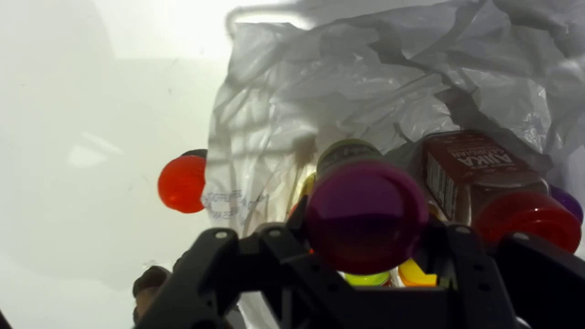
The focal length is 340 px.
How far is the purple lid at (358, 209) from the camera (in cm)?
14.4
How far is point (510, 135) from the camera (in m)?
0.22
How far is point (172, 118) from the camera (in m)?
0.26
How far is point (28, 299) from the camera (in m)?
0.36
